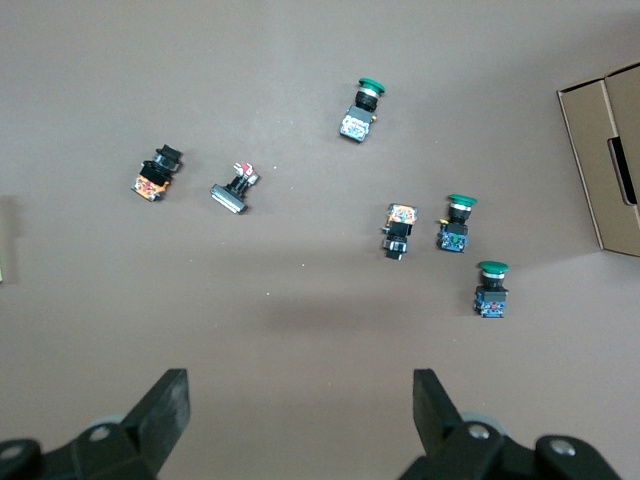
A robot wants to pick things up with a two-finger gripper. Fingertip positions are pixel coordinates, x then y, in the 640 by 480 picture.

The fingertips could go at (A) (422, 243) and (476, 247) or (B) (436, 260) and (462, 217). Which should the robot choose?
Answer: A

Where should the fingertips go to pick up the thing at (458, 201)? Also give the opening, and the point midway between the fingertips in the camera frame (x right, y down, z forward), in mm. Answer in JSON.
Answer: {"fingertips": [[432, 213], [473, 220]], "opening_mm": 59, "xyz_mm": [184, -35, 546]}

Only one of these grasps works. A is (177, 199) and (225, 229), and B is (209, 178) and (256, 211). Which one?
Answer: B

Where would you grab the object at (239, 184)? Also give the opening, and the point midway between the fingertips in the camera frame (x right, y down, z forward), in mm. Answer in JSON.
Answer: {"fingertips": [[226, 175], [252, 196]], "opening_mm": 45, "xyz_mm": [-115, -77, 536]}

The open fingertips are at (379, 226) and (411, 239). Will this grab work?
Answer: Yes

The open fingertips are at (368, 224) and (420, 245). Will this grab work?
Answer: Yes

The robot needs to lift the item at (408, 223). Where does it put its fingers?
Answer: [[376, 227], [414, 236]]

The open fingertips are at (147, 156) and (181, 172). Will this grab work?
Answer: Yes

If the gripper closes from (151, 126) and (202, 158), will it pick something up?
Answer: No

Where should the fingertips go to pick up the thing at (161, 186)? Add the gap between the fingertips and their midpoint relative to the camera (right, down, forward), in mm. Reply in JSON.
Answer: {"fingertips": [[142, 161], [179, 183]], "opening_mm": 57, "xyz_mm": [-223, -95, 531]}

